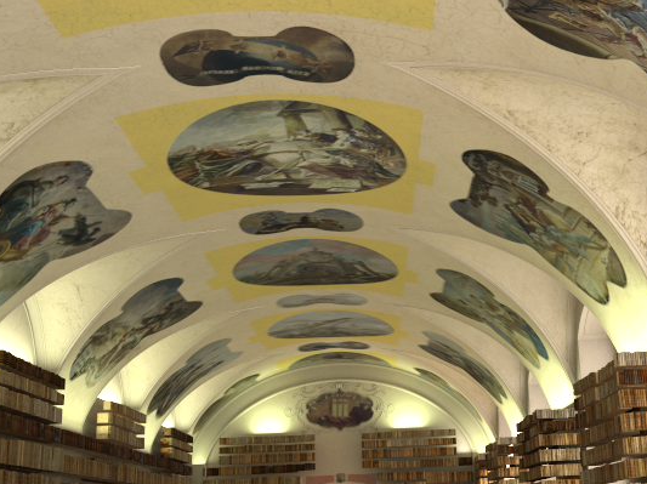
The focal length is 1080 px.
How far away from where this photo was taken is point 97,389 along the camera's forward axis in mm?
26127

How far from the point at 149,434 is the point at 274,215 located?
14.3m

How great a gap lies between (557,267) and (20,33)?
9958mm

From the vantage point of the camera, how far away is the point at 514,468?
2943 centimetres

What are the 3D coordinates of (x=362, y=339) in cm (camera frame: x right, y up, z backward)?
(128, -315, -3515)

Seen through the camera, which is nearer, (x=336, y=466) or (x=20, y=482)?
(x=20, y=482)

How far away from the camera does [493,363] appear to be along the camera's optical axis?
2995cm

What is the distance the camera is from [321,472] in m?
39.4

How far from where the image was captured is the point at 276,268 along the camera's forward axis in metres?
25.2

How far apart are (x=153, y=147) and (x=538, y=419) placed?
34.2ft

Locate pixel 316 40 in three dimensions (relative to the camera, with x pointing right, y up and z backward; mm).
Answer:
(-89, 2482, -13238)

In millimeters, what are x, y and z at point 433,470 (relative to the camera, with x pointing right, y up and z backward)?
(4025, -8275, -39248)

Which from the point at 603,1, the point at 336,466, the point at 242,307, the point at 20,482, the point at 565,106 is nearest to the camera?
the point at 603,1

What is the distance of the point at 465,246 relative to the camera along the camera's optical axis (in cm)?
2142

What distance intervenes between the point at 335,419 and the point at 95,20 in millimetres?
29150

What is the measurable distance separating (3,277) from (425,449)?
23.5 m

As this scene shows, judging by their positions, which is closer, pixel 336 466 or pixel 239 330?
pixel 239 330

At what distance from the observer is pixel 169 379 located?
103 ft

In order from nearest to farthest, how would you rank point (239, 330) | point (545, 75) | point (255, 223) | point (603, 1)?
1. point (603, 1)
2. point (545, 75)
3. point (255, 223)
4. point (239, 330)

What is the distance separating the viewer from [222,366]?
114 feet

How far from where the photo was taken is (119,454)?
89.4ft

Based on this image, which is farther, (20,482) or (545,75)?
(20,482)

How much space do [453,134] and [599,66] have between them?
414 cm
